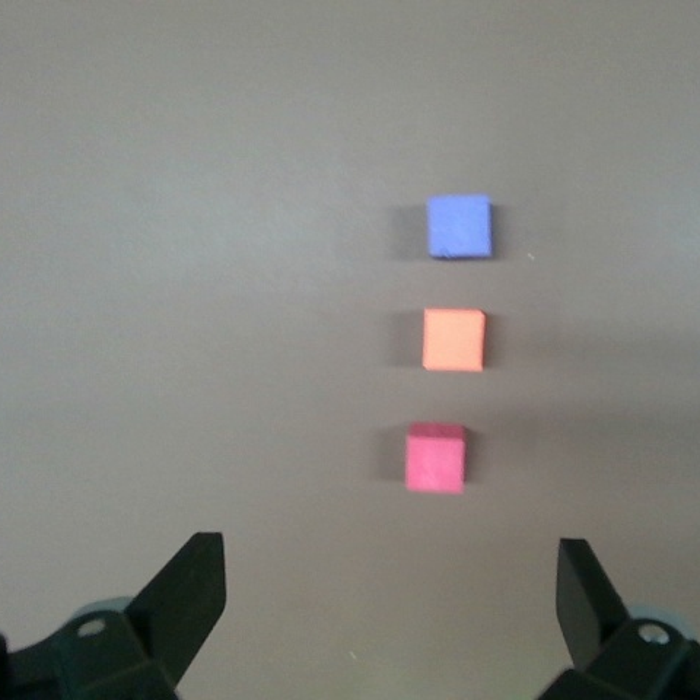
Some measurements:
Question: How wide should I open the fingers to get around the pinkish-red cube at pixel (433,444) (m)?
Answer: around 0.061 m

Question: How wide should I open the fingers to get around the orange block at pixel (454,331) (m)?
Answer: around 0.060 m

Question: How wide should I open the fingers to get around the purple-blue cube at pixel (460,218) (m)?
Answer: around 0.060 m

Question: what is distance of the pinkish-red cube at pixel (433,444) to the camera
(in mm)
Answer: around 603 mm

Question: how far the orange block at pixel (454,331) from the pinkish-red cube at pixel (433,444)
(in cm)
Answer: around 12.2 cm

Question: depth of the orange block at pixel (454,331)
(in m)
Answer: around 0.581 m

